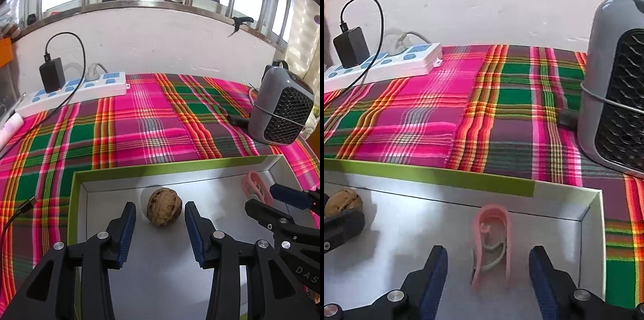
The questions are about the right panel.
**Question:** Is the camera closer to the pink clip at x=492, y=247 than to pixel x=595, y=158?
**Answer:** Yes.

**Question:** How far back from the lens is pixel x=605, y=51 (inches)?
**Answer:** 4.3 in.

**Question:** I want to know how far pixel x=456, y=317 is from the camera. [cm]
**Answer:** 10.3 cm.

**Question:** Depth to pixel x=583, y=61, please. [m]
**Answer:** 0.320 m.

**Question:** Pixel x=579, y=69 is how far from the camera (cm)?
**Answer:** 29.5 cm.

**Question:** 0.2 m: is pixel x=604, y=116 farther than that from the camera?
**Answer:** No.

